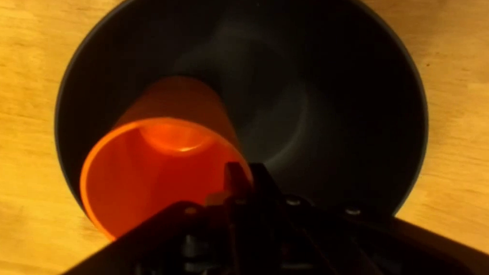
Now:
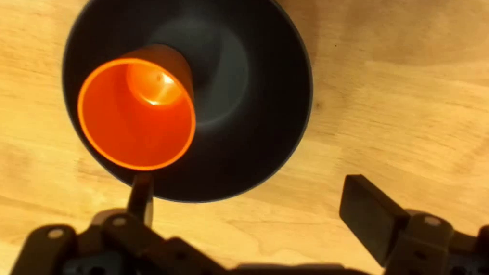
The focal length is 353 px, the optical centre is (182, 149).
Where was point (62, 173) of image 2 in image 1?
[65, 232]
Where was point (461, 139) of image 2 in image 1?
out of view
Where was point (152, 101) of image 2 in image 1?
[179, 148]
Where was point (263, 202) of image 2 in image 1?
hidden
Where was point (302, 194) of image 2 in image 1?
hidden
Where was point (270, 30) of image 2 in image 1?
[353, 55]
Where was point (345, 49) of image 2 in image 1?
[441, 70]
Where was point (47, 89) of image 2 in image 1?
[40, 136]
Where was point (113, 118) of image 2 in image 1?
[130, 182]
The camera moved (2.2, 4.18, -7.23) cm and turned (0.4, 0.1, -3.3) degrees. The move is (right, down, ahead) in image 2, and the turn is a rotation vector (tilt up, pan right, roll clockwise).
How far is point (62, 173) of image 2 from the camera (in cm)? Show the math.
Match in image 1: (65, 232)
Lens distortion: small
Corrected for the turn = (65, 232) rotated by (-0.4, -0.1, 3.3) degrees = (59, 228)
Disparity in y = 228 - 173 = 55 px
Pixels from centre = 228 - 149 = 79 px
Depth = (focal length · move down - pixels from centre · move ahead) / disparity = (353 · 4.18 - 79 · (-7.23)) / 55 = (1475.54 - (-571.17)) / 55 = 2046.71 / 55 = 37.2 cm
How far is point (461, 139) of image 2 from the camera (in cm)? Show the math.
Match in image 1: out of view, so can't triangulate
Estimated depth ≈ 29.3 cm
